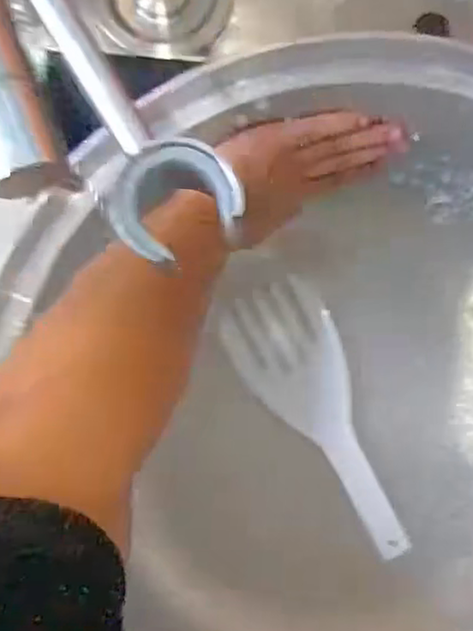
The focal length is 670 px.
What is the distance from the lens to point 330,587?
0.558 metres

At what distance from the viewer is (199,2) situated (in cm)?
44.0

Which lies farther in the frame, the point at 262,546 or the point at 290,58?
the point at 262,546

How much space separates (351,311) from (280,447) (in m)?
0.133

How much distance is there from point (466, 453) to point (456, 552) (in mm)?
86

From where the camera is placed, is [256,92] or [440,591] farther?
[440,591]

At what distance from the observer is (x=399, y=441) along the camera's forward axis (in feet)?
1.922

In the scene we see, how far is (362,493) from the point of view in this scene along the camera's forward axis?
576mm

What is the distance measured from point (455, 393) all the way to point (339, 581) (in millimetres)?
192

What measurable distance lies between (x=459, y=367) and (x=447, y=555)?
0.539ft

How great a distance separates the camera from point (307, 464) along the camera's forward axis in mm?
579

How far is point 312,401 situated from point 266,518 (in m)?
0.106

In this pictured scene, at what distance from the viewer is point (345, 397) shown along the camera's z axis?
0.584m

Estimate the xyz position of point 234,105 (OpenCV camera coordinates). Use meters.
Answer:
(-0.001, -0.128, 0.417)

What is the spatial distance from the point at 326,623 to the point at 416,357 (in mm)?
238

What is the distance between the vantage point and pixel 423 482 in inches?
22.85

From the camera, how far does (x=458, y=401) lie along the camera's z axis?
23.33 inches

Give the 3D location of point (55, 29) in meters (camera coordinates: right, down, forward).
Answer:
(-0.047, -0.075, 0.182)

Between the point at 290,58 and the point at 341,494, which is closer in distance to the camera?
the point at 290,58

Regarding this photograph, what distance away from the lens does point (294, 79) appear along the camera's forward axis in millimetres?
434

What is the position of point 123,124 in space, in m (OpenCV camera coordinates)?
(-0.029, -0.050, 0.181)
